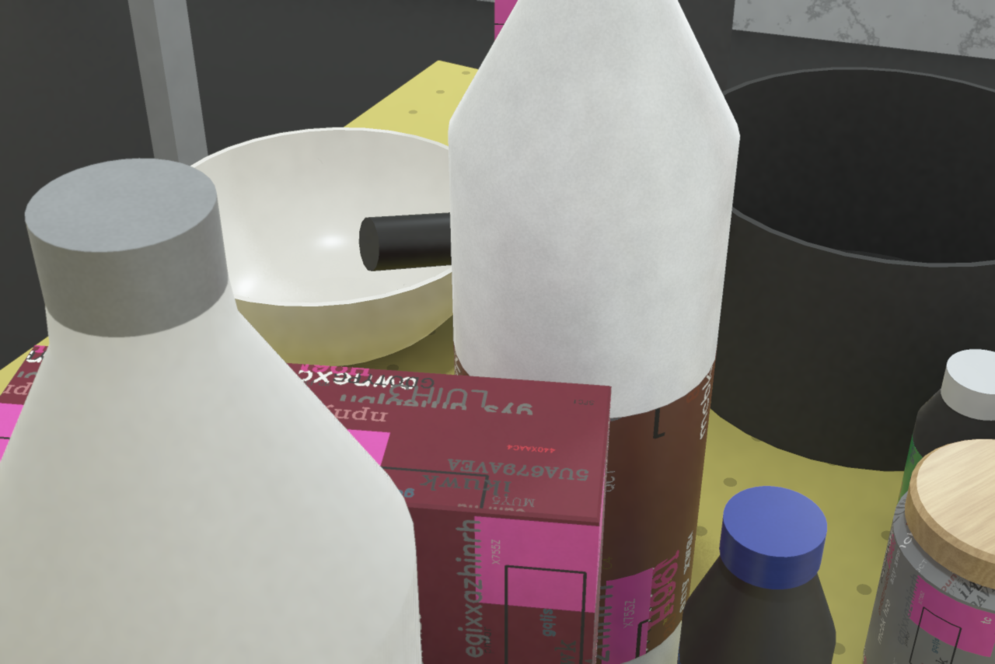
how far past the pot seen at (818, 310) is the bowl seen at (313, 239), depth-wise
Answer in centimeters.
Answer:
18.2
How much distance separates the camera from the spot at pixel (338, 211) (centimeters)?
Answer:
77.9
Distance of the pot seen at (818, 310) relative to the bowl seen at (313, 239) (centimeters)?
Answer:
30.8
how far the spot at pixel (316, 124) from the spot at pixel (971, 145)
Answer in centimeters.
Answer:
221.2
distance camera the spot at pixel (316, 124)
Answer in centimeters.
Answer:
281.7
